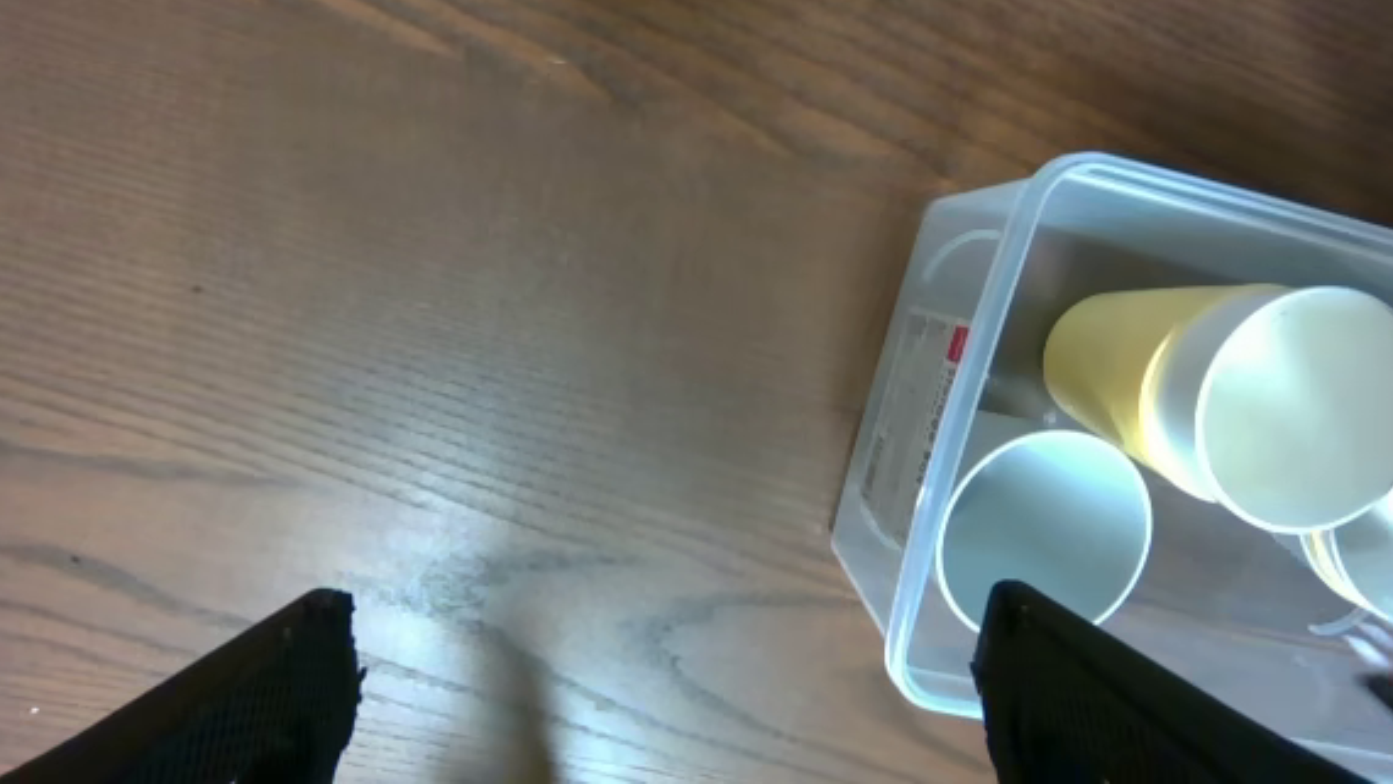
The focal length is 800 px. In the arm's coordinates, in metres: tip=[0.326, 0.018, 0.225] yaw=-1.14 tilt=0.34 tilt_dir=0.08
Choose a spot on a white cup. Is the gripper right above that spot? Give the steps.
White cup: at (1289, 416)
Where the gripper would land: (578, 351)
Error right in the image: about 0.213 m
Error up in the image: about -0.004 m
Image right, in the arm's axes = (cos(yaw), sin(yaw)) = (cos(-1.14), sin(-1.14)) = (0.418, -0.909)
Image up, in the arm's axes = (-sin(yaw), cos(yaw)) = (0.909, 0.418)
Move = error right * image right + error up * image up = 0.213 * (0.418, -0.909) + (-0.004) * (0.909, 0.418) = (0.085, -0.195) m
Goal = tip + move = (0.326, 0.018) + (0.085, -0.195) = (0.411, -0.177) m
Distance to move = sqrt(0.085^2 + (-0.195)^2) = 0.213 m
Lined up (within 0.02 m)? 0.213 >= 0.02, so no
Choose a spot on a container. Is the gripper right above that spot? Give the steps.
Container: at (1093, 199)
Where the gripper would land: (578, 351)
Error right in the image: about 0.166 m
Error up in the image: about 0.061 m
Image right, in the arm's axes = (cos(yaw), sin(yaw)) = (cos(-1.14), sin(-1.14)) = (0.418, -0.909)
Image up, in the arm's axes = (-sin(yaw), cos(yaw)) = (0.909, 0.418)
Move = error right * image right + error up * image up = 0.166 * (0.418, -0.909) + 0.061 * (0.909, 0.418) = (0.125, -0.125) m
Goal = tip + move = (0.326, 0.018) + (0.125, -0.125) = (0.451, -0.107) m
Distance to move = sqrt(0.125^2 + (-0.125)^2) = 0.177 m
Lined up (within 0.02 m)? 0.177 >= 0.02, so no
